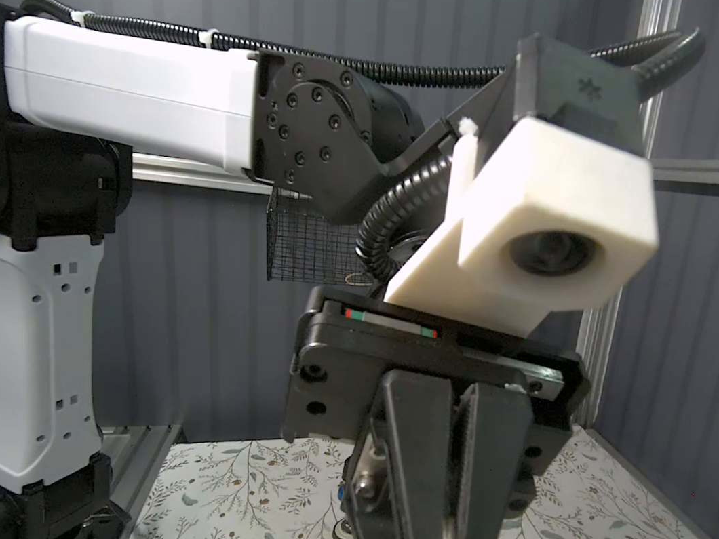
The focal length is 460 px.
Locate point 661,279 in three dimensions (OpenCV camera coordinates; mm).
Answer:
(504, 14, 682)

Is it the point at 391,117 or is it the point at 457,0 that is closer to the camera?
the point at 391,117

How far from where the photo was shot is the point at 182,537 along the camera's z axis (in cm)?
54.8

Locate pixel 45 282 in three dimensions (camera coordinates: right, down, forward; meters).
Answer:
(-0.216, 0.012, 0.375)

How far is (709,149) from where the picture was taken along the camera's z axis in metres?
0.603

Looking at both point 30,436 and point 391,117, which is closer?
point 391,117

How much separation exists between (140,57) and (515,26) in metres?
0.610

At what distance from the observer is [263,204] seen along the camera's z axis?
734 millimetres

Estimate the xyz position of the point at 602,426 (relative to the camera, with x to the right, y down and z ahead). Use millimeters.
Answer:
(478, 290, 807)

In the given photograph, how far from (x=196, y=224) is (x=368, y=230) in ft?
2.037

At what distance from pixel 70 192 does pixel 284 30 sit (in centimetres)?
43.3

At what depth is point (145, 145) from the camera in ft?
0.988

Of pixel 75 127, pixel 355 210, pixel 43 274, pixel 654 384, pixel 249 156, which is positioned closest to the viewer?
pixel 355 210

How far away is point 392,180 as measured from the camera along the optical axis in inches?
8.34

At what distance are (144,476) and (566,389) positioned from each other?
0.658 metres

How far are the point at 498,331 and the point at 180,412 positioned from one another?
29.21 inches

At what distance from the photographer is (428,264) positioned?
130 mm

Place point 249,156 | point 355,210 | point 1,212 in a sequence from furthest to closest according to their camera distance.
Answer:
point 1,212, point 249,156, point 355,210

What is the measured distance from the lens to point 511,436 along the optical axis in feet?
0.411

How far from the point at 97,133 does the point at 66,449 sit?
0.255 metres

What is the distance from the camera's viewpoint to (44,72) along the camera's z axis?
31.8 cm

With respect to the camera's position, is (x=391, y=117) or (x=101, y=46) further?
(x=101, y=46)

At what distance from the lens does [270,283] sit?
2.481 feet
